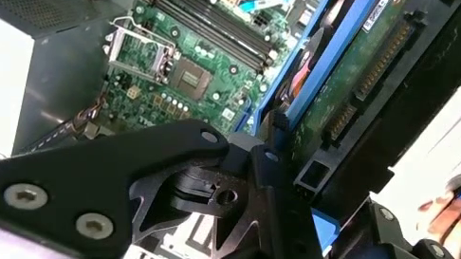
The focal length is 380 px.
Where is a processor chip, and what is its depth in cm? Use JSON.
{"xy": [190, 78], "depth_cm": 43.6}
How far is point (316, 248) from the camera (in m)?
0.086
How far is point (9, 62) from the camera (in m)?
0.301
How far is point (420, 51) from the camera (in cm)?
10.6
